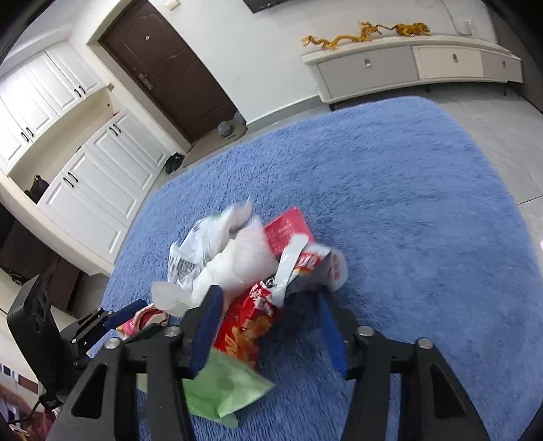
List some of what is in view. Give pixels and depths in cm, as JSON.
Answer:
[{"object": "green napkin", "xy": [223, 387], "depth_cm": 9.4}, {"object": "red chip bag", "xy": [244, 327], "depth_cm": 10.3}]

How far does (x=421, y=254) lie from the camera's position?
0.111 meters

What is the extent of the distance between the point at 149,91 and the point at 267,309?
264.7 centimetres

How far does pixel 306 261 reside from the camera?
0.106 m

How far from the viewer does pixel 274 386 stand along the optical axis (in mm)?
106

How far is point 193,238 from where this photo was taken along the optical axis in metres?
0.189

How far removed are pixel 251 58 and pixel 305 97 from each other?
48.3 centimetres

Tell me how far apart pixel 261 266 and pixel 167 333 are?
0.211ft

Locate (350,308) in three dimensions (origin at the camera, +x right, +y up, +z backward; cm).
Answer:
(4.9, -5.3, -11.7)

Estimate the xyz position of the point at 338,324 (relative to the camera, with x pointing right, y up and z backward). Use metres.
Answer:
(0.028, -0.043, -0.078)

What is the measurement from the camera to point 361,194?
6.41 inches

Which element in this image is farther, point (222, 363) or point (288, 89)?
point (288, 89)

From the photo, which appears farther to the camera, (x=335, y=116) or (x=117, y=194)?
(x=117, y=194)

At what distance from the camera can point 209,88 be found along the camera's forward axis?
5.979 ft

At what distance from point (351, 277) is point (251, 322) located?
0.230 ft

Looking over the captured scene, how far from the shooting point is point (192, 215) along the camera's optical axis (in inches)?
10.97

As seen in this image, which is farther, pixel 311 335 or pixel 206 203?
pixel 206 203

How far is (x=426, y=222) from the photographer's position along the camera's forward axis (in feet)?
0.396
